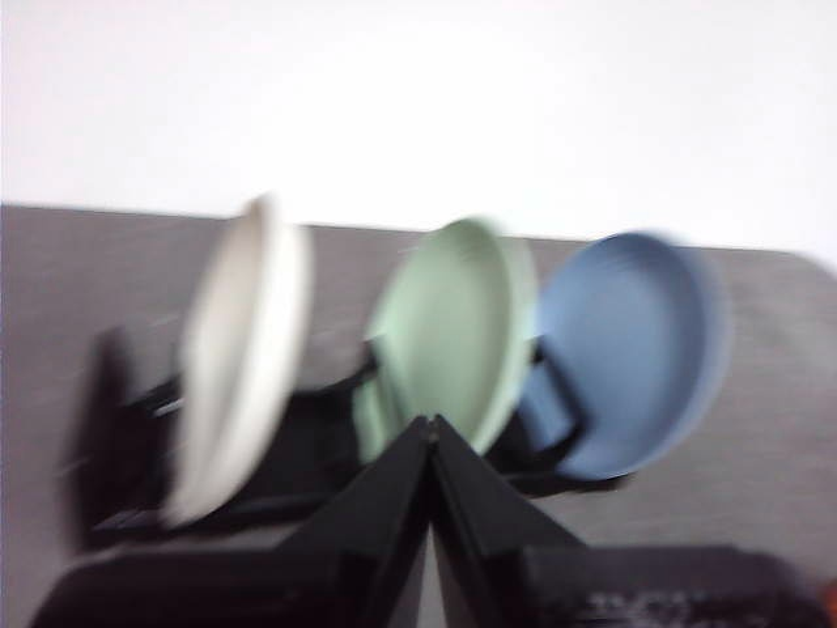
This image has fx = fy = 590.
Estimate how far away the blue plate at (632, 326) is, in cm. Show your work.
Real size ≈ 18.8 cm
Edge pixels: (620, 234), (649, 463)
Apparent size = √((649 - 620)² + (463 - 234)²) = 231 px
Depth = focal length × real size / apparent size = 590 × 18.8 / 231 = 48.0 cm
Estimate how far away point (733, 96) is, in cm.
83.6
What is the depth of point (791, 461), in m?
0.582
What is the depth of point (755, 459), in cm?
57.4
